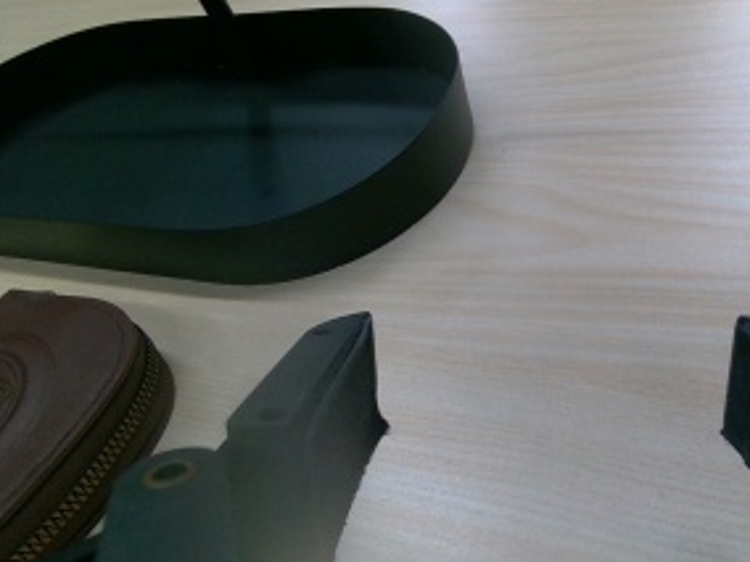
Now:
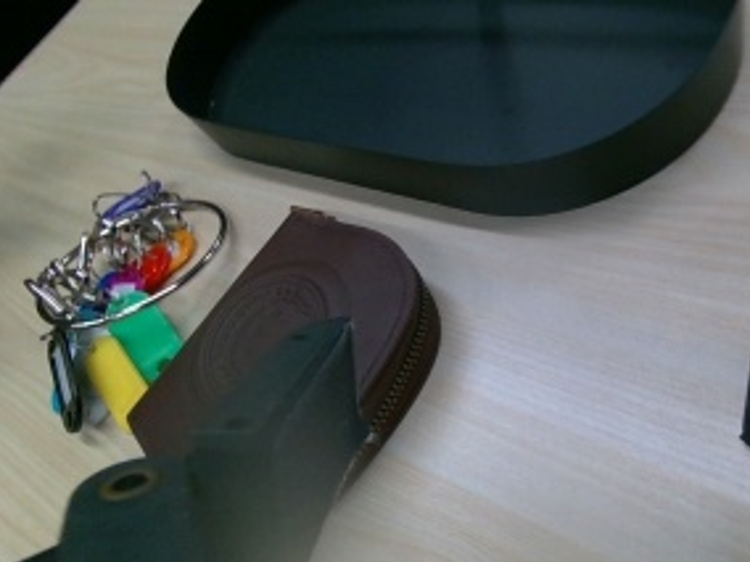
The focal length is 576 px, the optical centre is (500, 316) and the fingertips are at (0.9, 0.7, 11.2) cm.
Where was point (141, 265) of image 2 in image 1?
out of view
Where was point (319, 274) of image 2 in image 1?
[24, 347]
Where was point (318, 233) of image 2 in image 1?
[33, 308]
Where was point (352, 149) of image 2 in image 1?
[91, 224]
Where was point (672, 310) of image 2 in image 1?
[404, 352]
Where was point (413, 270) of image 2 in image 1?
[139, 335]
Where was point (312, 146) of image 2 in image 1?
[51, 226]
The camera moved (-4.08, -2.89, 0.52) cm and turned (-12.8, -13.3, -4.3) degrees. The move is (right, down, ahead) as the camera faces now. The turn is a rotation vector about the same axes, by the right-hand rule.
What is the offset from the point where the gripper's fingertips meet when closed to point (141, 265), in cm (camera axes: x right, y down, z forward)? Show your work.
In image 1: out of view, so can't triangulate
Depth ≈ 27.1 cm
Right of the camera ≈ -17.1 cm
Down from the camera ≈ -2.4 cm
Offset = (right, down, depth) - fingertips = (-17.1, -2.4, 27.1) - (0.9, 0.7, 11.2) = (-18.0, -3.1, 15.9) cm
Would closing now pinch that exact spot? no
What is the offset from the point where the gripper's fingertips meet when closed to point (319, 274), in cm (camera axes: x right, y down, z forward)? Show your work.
In image 1: (24, 347)
Lens distortion: small
With the camera's turn undone = (24, 347) rotated by (12.8, 13.3, 4.3) degrees = (213, 195)
Shift in x = 213 - 319 = -106 px
Pixels from centre = 213 - 500 = -287 px
Depth = (focal length × move right - pixels from centre × move ahead) / shift = (576 × (-4.08) - (-287) × 0.52) / (-106) = (-2350.08 - (-149.24)) / (-106) = -2200.84 / (-106) = 20.8 cm
Right of the camera = (x - centre x) × depth / focal length = (319 - 500) × 20.8 / 576 = -6.5 cm
Down from the camera = (y - centre y) × depth / focal length = (274 - 316) × 20.8 / 576 = -1.5 cm
Offset = (right, down, depth) - fingertips = (-6.5, -1.5, 20.8) - (0.9, 0.7, 11.2) = (-7.4, -2.2, 9.6) cm
Would closing now pinch that exact spot? no
